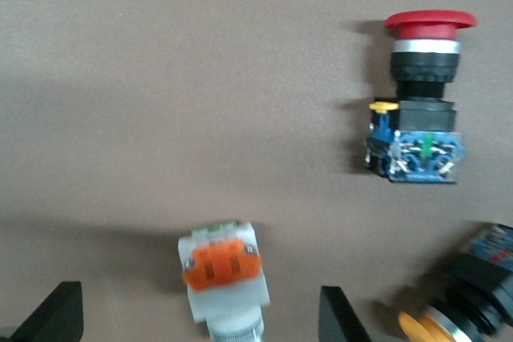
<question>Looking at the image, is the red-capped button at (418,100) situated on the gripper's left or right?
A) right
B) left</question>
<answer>A)</answer>
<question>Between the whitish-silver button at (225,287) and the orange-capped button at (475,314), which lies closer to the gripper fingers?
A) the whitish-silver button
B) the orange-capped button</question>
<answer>A)</answer>
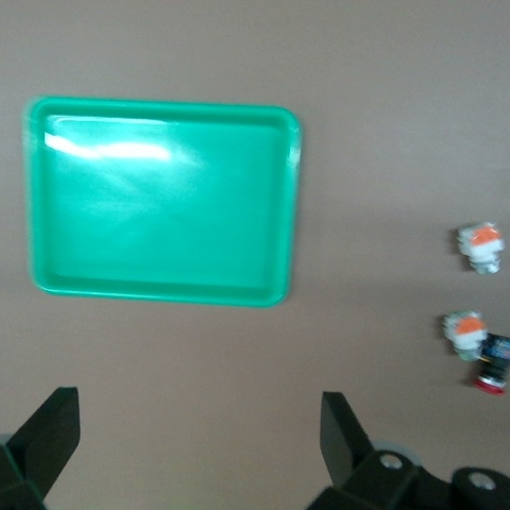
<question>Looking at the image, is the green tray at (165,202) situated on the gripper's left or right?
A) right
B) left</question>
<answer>B)</answer>
